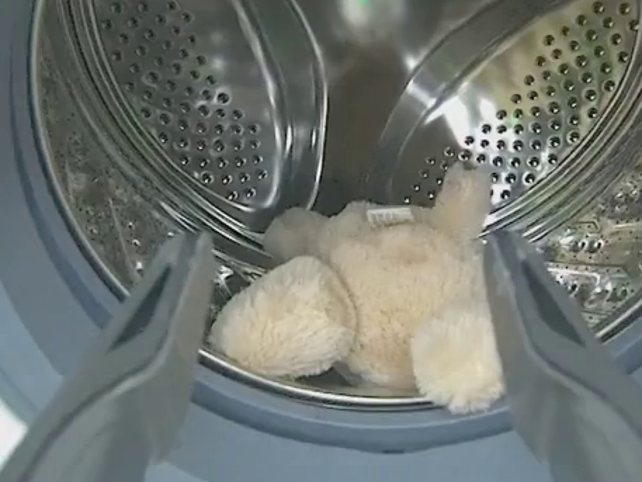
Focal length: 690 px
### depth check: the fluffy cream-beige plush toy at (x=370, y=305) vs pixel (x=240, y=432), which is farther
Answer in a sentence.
Of the fluffy cream-beige plush toy at (x=370, y=305) and pixel (x=240, y=432), the more remote from the camera is the fluffy cream-beige plush toy at (x=370, y=305).

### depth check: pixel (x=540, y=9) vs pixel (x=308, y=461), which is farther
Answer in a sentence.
Of pixel (x=540, y=9) and pixel (x=308, y=461), the more remote from the camera is pixel (x=540, y=9).

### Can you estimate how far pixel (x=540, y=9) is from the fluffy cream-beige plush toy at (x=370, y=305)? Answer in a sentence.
Going straight from the fluffy cream-beige plush toy at (x=370, y=305) to pixel (x=540, y=9) covers 32.3 centimeters.

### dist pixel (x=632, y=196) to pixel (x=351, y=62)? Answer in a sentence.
Pixel (x=632, y=196) and pixel (x=351, y=62) sit about 26.3 centimeters from each other.

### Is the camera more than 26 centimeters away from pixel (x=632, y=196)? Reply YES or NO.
YES.

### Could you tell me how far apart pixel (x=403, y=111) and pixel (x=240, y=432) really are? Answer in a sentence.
Pixel (x=403, y=111) and pixel (x=240, y=432) are 36.0 centimeters apart.

